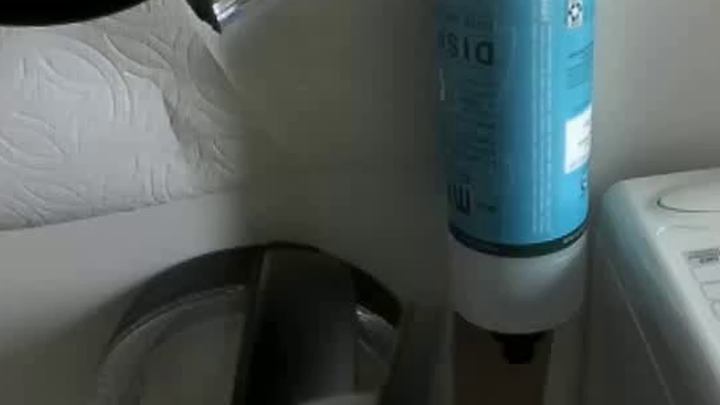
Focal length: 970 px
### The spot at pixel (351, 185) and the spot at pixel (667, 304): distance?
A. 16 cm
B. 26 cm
A

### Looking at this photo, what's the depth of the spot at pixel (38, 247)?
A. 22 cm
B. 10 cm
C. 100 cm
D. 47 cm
D

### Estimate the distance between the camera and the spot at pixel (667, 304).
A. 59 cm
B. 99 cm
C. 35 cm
C

